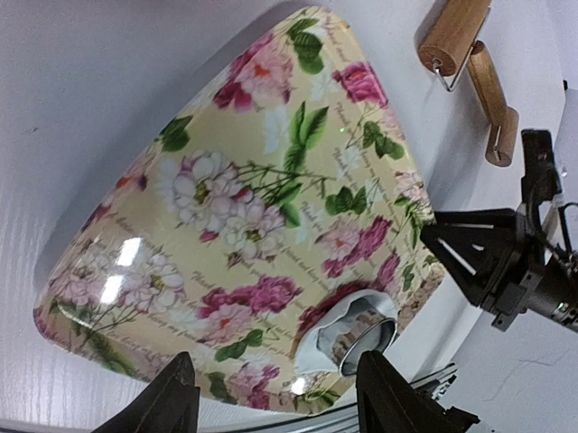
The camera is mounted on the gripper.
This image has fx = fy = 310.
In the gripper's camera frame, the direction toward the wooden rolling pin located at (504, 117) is up.
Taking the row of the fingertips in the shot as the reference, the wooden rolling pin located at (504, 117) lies above it.
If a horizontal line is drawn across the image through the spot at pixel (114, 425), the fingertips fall above it.
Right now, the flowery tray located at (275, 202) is 9.2 cm from the gripper tips.
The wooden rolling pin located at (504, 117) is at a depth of 23.3 cm.
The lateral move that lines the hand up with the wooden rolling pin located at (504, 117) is 21.4 cm to the right.
